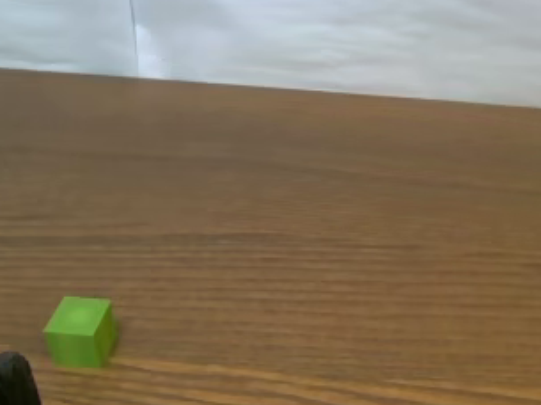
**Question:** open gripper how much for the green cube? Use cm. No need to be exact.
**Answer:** 4cm

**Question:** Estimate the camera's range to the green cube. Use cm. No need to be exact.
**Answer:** 30cm

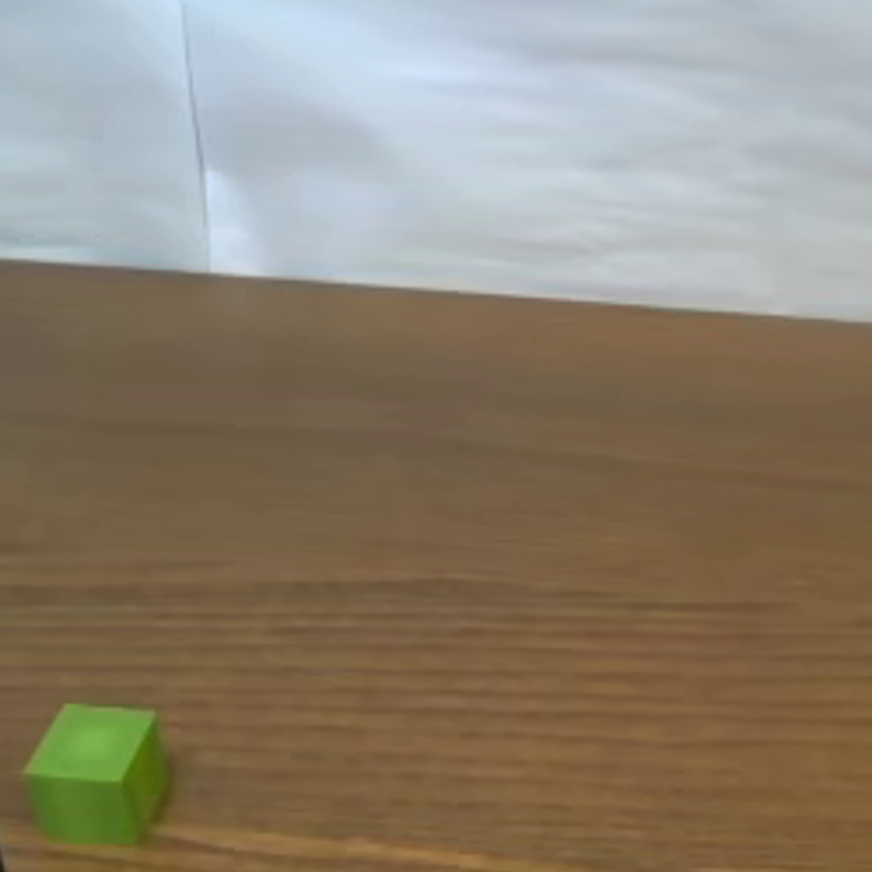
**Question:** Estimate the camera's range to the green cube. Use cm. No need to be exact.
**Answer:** 30cm

